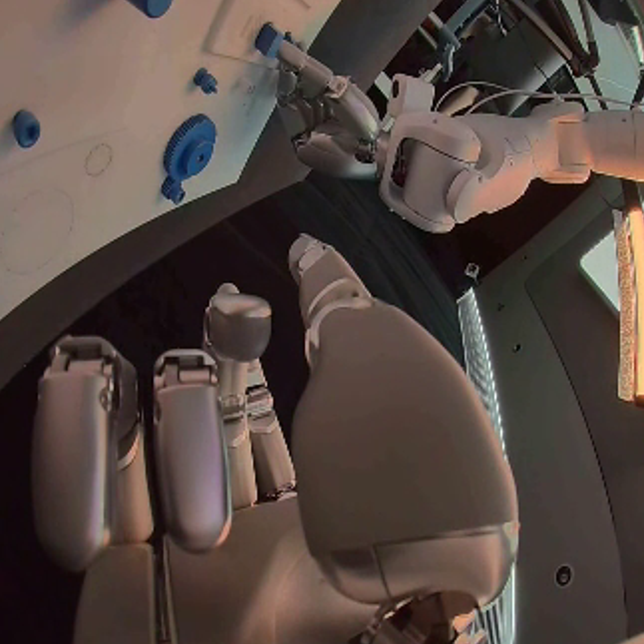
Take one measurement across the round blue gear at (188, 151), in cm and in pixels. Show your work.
True size ≈ 7.3 cm
Endpoints: (163, 189), (210, 119)
Apparent size = √((210 - 163)² + (189 - 119)²) = 84 px
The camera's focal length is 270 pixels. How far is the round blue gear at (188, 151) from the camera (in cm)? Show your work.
Distance = focal length × true size / apparent size = 270 × 7.3 / 84 = 23.5 cm
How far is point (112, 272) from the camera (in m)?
0.266
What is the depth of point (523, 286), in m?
1.834
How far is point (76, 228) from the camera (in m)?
0.168
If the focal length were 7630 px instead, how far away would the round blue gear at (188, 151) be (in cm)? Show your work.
Distance = focal length × true size / apparent size = 7630 × 7.3 / 84 = 663.1 cm
